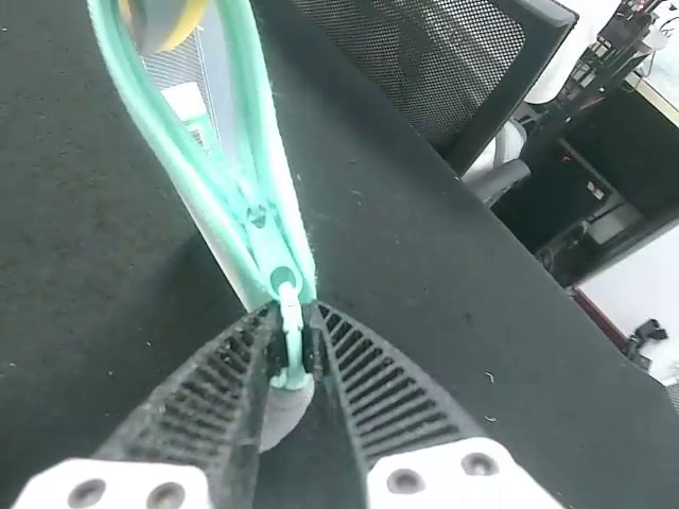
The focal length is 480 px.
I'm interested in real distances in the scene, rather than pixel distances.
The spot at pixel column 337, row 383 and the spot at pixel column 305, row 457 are 0.189 m apart.
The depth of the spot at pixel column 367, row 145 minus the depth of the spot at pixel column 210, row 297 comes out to 0.168 m.
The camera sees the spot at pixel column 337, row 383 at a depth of 0.099 m.
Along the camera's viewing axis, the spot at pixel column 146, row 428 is 0.084 m out.
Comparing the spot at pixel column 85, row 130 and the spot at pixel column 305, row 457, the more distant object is the spot at pixel column 85, row 130.
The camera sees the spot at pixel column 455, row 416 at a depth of 0.089 m.
